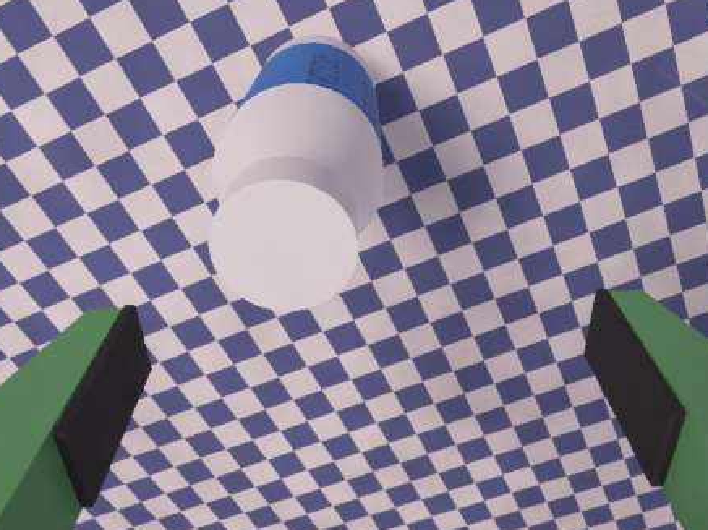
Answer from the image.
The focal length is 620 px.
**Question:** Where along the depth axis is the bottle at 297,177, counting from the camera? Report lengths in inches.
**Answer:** 4.7 inches

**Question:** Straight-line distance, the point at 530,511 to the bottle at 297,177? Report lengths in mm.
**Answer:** 289 millimetres

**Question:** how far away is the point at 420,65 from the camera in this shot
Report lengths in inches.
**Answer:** 8.7 inches

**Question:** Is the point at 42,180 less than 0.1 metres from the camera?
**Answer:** Nope

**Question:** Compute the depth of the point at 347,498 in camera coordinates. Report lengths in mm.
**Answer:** 335 millimetres

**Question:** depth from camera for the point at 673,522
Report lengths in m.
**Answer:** 0.344 metres

